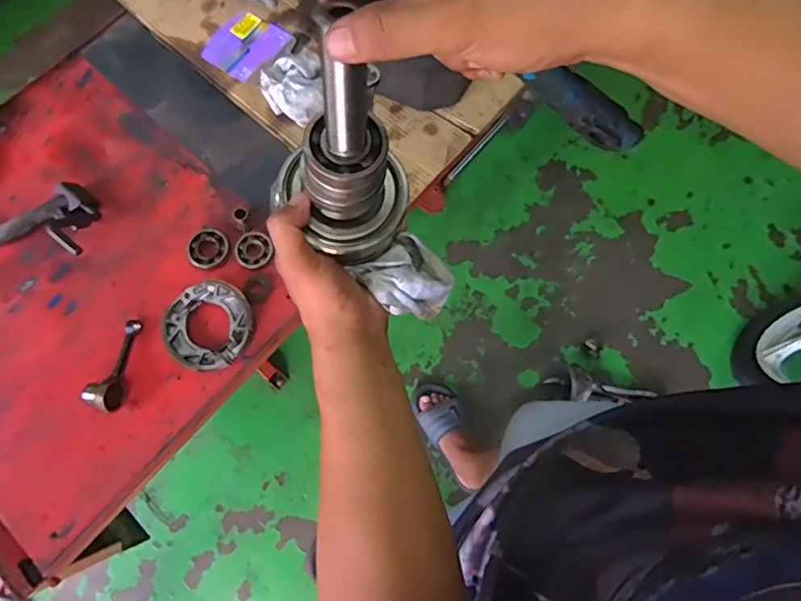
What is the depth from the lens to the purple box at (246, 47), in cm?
87.6
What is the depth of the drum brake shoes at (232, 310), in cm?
72.2
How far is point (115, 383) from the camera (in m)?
0.699
